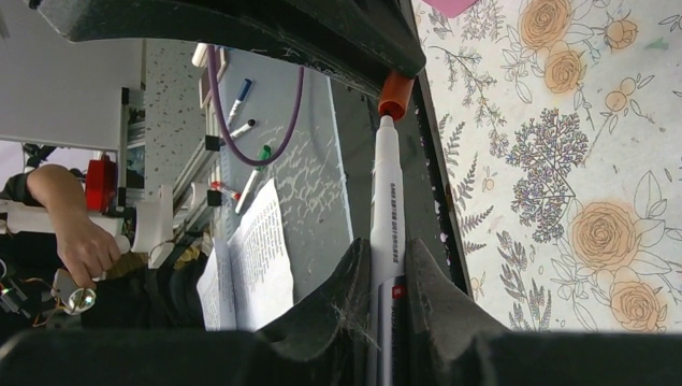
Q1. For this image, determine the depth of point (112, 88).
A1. 2306 mm.

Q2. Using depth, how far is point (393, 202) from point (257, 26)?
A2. 72 mm or so.

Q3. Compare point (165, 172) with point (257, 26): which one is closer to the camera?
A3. Should be point (257, 26).

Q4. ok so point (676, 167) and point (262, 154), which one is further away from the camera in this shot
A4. It's point (262, 154).

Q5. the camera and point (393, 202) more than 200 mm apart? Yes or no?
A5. No.

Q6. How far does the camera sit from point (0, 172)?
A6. Estimated at 3093 mm.

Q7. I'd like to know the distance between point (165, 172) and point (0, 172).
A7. ~1564 mm

